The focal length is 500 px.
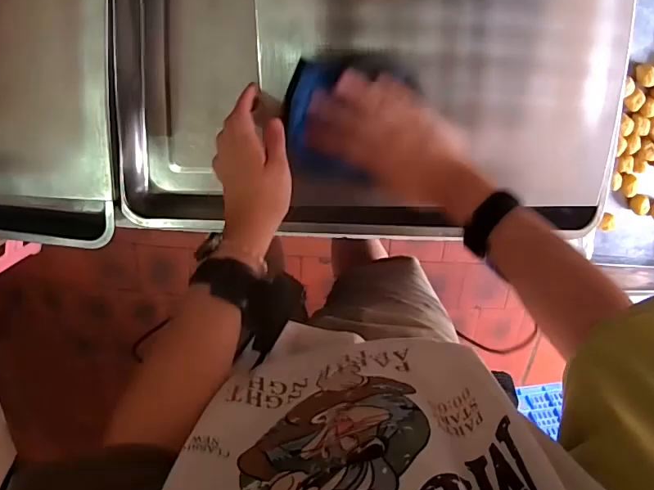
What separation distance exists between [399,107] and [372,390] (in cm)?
27.5

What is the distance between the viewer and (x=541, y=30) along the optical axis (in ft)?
1.43

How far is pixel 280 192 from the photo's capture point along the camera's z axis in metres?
0.45

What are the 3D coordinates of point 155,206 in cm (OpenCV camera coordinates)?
(-20.8, -4.5, 58.8)

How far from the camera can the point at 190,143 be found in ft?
1.89

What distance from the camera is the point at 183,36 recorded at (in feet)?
1.72

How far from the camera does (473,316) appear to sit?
1.42m

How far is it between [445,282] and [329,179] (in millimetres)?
977

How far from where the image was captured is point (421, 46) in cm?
44.9

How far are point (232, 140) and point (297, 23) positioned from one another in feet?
0.42

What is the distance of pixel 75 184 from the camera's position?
19.28 inches

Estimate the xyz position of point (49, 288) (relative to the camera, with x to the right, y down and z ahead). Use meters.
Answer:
(-0.815, 0.144, 1.320)

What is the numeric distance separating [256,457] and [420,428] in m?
0.11

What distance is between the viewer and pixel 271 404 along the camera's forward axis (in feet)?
1.19

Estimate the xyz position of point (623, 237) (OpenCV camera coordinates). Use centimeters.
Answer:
(52.6, -0.2, 77.9)

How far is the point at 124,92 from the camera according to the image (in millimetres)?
517
